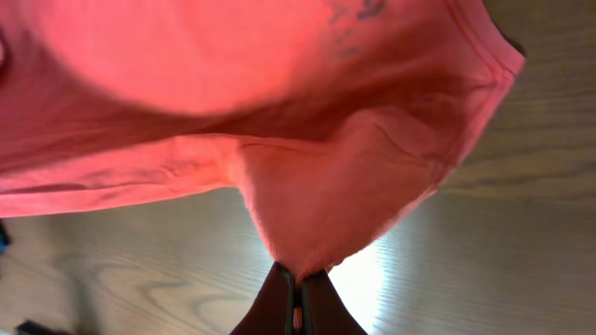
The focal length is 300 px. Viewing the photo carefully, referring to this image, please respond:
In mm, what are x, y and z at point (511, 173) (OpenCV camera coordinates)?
(190, 7, 263)

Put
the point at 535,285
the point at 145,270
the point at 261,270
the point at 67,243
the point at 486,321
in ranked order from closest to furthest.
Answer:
the point at 535,285 → the point at 486,321 → the point at 261,270 → the point at 145,270 → the point at 67,243

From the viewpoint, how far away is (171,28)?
0.324 meters

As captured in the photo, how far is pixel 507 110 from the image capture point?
0.254m

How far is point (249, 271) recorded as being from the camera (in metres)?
0.389

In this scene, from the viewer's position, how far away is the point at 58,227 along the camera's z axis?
0.512 m

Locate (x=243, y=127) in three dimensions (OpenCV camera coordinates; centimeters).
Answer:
(-5.5, -4.2, 32.4)

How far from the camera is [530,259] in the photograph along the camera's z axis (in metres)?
0.273

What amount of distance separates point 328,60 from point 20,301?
77.6cm

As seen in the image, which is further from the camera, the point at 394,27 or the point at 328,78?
the point at 328,78

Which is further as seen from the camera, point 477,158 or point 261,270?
point 261,270

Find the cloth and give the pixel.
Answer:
(325,205)

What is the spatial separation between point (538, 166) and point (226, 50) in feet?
1.014

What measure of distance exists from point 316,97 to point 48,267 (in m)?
0.594

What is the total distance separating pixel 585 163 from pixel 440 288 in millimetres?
168

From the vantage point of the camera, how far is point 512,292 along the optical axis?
0.285 meters

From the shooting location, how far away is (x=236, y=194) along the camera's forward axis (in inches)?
14.47

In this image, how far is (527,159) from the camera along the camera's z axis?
0.842 ft
